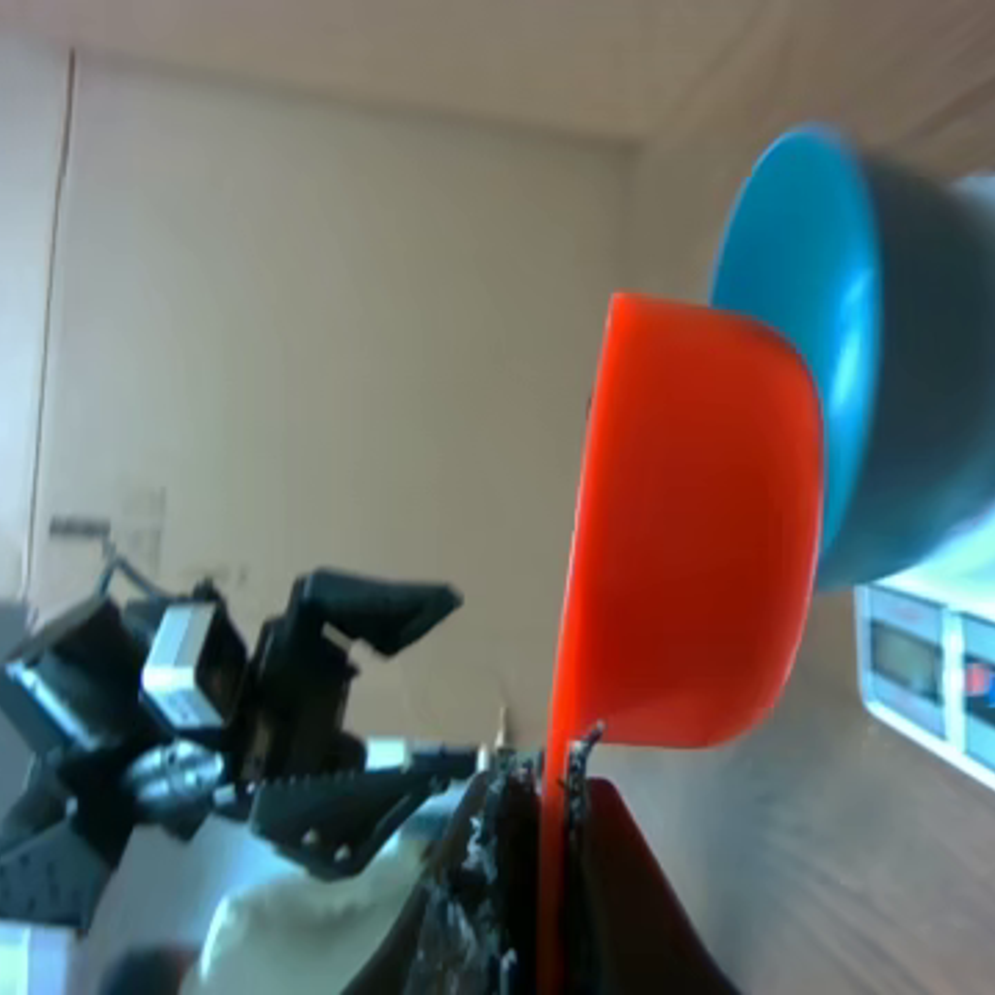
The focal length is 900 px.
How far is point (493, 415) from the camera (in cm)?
110.2
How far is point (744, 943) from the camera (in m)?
0.579
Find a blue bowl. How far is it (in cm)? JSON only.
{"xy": [866, 263], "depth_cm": 25.1}
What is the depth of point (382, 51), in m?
0.837
